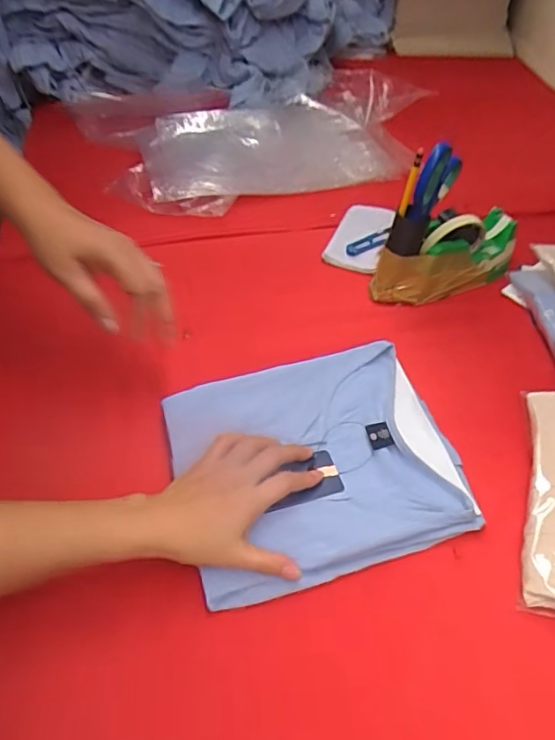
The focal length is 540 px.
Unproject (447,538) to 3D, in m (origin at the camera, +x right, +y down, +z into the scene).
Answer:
(0.151, 0.149, 0.478)

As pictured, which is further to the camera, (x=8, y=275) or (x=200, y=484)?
(x=8, y=275)

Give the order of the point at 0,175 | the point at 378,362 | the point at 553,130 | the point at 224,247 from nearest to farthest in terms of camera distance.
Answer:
the point at 0,175, the point at 378,362, the point at 224,247, the point at 553,130

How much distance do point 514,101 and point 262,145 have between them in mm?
506

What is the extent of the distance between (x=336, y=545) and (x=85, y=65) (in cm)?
100.1

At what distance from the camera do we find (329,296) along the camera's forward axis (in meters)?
0.708

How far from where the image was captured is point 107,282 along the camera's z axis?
493 millimetres

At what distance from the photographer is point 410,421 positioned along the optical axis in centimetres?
53.9

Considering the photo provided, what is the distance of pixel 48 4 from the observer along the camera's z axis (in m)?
0.962

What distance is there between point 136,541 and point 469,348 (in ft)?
1.382

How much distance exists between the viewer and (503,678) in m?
0.420

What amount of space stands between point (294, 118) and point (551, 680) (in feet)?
3.003

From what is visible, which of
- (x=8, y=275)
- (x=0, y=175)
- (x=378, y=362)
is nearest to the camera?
(x=0, y=175)

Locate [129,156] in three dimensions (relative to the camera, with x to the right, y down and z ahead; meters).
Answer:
(-0.254, -0.366, 0.925)

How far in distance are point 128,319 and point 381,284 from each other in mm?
316

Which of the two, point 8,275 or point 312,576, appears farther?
point 8,275

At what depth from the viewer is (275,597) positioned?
0.447 metres

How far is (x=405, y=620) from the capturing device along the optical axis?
0.449 meters

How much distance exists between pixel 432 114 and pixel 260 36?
1.174 ft

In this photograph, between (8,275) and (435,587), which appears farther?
(8,275)

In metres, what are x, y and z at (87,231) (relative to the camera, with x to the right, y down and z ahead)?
(-0.172, -0.125, 0.488)

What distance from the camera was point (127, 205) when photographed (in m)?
0.847

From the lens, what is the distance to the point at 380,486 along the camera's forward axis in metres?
0.496
